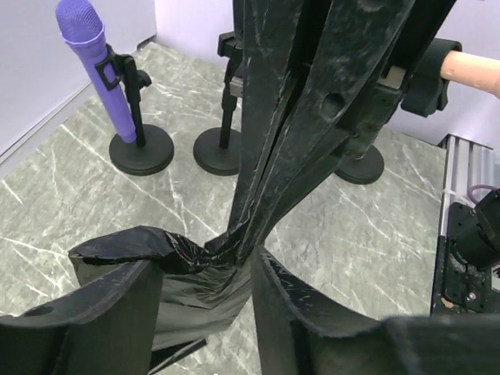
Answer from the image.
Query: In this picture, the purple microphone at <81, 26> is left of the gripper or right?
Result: left
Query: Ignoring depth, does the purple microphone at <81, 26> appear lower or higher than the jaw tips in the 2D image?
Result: higher
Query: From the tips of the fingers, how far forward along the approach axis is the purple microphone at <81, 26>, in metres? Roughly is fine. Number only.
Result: 0.31
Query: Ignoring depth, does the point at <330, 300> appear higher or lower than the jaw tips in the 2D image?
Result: lower
